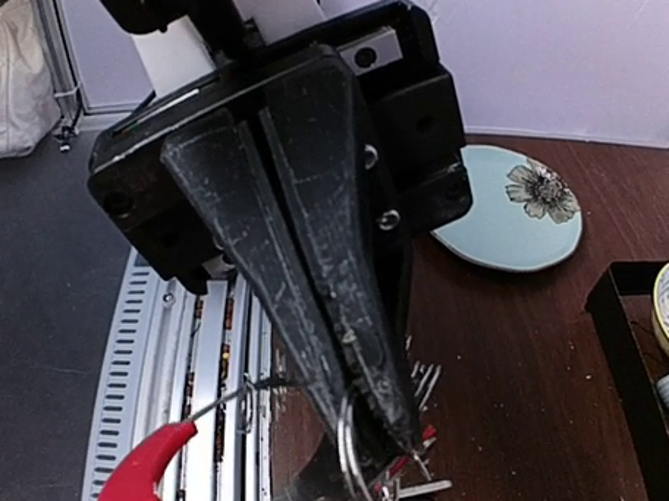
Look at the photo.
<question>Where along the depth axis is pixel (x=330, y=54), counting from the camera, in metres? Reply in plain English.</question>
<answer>Its depth is about 0.108 m.</answer>
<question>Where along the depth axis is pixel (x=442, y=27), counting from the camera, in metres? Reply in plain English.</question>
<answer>Its depth is about 0.603 m.</answer>
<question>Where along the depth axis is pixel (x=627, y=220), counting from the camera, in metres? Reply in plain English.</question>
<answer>Its depth is about 0.542 m.</answer>
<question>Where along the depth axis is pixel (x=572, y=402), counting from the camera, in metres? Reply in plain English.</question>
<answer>Its depth is about 0.390 m.</answer>
